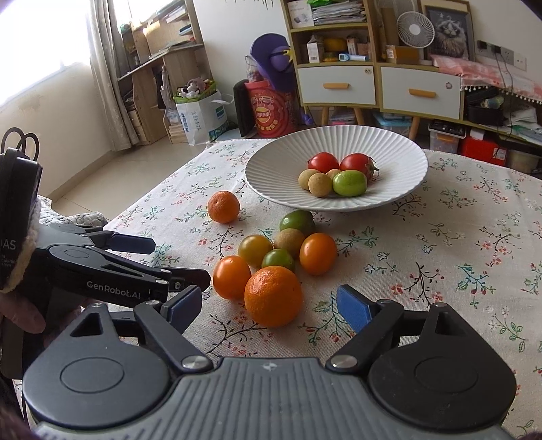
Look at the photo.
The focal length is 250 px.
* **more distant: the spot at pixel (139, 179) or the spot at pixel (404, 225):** the spot at pixel (139, 179)
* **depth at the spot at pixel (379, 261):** 19 centimeters
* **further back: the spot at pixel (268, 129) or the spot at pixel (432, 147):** the spot at pixel (268, 129)
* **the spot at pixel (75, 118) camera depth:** 154 centimeters
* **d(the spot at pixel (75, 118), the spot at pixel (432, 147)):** 256 centimeters
